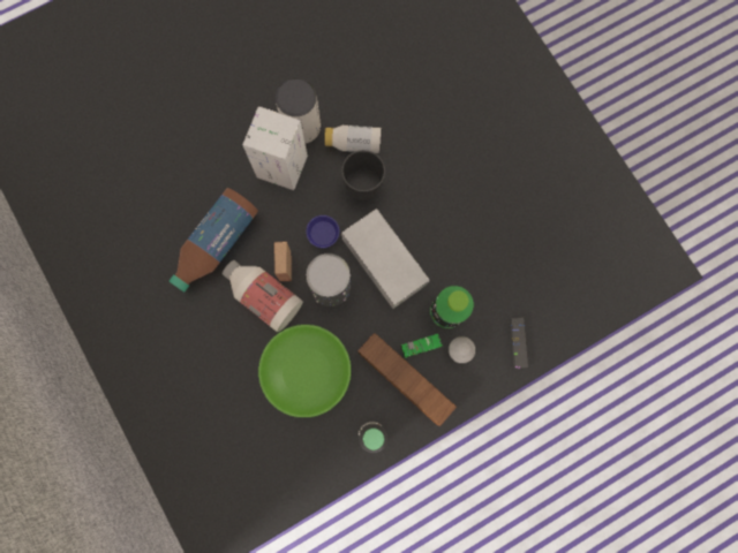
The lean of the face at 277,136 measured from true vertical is 90 degrees.
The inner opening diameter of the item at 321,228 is 0.05 meters.
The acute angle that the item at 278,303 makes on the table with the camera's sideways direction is 38 degrees.
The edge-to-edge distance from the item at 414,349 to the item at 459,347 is 0.01 meters.
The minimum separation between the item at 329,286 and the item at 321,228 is 0.03 meters.
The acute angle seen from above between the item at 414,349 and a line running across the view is 17 degrees.
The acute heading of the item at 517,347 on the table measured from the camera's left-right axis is 87 degrees.
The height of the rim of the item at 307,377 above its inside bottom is 0.03 meters.
